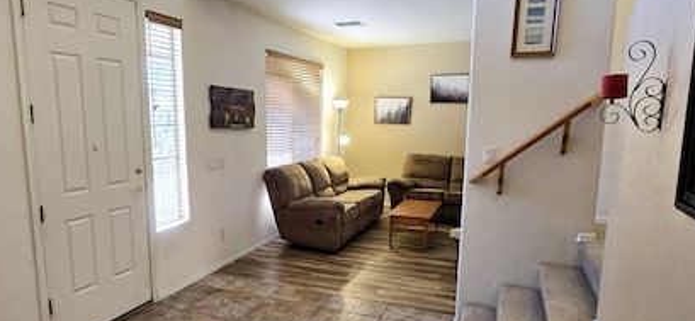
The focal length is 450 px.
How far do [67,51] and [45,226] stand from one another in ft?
3.48

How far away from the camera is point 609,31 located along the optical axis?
9.17ft

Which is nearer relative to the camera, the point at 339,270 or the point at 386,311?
the point at 386,311

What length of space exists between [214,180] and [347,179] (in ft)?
8.98

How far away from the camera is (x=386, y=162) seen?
736cm

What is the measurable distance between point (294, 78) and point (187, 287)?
9.66 feet

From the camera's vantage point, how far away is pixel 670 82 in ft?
4.94

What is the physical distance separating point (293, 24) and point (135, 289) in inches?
135

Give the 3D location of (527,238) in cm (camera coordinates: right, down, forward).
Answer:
(116, 52, 303)

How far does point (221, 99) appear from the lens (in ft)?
13.4

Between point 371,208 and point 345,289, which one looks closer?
point 345,289

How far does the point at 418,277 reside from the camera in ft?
13.6

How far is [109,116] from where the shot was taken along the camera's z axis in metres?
2.89

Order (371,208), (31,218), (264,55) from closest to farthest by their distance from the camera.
(31,218), (264,55), (371,208)

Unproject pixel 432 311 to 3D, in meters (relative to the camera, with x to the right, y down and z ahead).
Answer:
(0.63, 1.15, 3.42)

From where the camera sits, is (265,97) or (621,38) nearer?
(621,38)

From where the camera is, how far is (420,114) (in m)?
7.12

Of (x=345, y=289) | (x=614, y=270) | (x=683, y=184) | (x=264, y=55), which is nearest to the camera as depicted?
(x=683, y=184)

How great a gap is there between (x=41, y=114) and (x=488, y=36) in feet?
8.99

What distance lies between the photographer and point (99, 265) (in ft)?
9.42

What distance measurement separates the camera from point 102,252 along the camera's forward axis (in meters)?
2.89

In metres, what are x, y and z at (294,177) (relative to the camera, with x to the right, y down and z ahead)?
(-0.62, 0.20, 5.07)

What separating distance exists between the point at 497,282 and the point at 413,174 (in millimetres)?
3680
